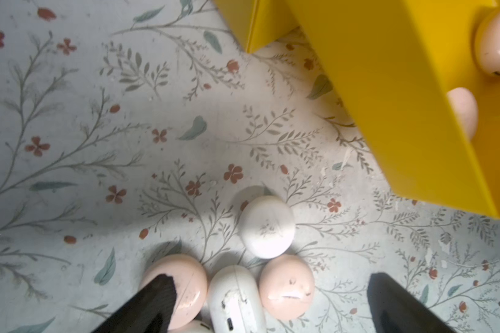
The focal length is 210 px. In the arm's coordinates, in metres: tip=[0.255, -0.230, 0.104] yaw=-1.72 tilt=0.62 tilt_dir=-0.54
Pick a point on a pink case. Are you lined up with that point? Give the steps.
Pink case: at (288, 286)
Spot straight below the gripper: (245, 243)
Gap right in the picture ≈ 0.034 m
Gap up in the picture ≈ -0.033 m
Picture right, in the arm's axes = (cos(yaw), sin(yaw)) = (cos(-1.72), sin(-1.72)) = (-0.149, -0.989)
Picture up, in the arm's axes = (-sin(yaw), cos(yaw)) = (0.989, -0.149)
Move = gap right × picture right + gap up × picture up = 0.034 × (-0.149, -0.989) + (-0.033) × (0.989, -0.149) = (-0.038, -0.029) m
Goal = tip + move = (0.255, -0.230) + (-0.038, -0.029) = (0.217, -0.259) m
Distance to move = √((-0.038)² + (-0.029)²) = 0.048 m
Lined up (within 0.02 m)? 0.048 ≥ 0.02, so no
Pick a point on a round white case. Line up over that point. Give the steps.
Round white case: at (266, 227)
Spot straight below the gripper: (245, 243)
Gap right in the picture ≈ 0.016 m
Gap up in the picture ≈ 0.013 m
Picture right, in the arm's axes = (cos(yaw), sin(yaw)) = (cos(-1.72), sin(-1.72)) = (-0.149, -0.989)
Picture up, in the arm's axes = (-sin(yaw), cos(yaw)) = (0.989, -0.149)
Move = gap right × picture right + gap up × picture up = 0.016 × (-0.149, -0.989) + 0.013 × (0.989, -0.149) = (0.010, -0.018) m
Goal = tip + move = (0.255, -0.230) + (0.010, -0.018) = (0.265, -0.248) m
Distance to move = √(0.010² + (-0.018)²) = 0.021 m
Lined up already (within 0.02 m)? 0.021 ≥ 0.02, so no
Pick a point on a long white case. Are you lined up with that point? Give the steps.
Long white case: at (236, 305)
Spot straight below the gripper: (245, 243)
Gap right in the picture ≈ -0.007 m
Gap up in the picture ≈ -0.040 m
Picture right, in the arm's axes = (cos(yaw), sin(yaw)) = (cos(-1.72), sin(-1.72)) = (-0.149, -0.989)
Picture up, in the arm's axes = (-sin(yaw), cos(yaw)) = (0.989, -0.149)
Move = gap right × picture right + gap up × picture up = -0.007 × (-0.149, -0.989) + (-0.040) × (0.989, -0.149) = (-0.039, 0.013) m
Goal = tip + move = (0.255, -0.230) + (-0.039, 0.013) = (0.216, -0.217) m
Distance to move = √((-0.039)² + 0.013²) = 0.041 m
Lined up (within 0.02 m)? 0.041 ≥ 0.02, so no
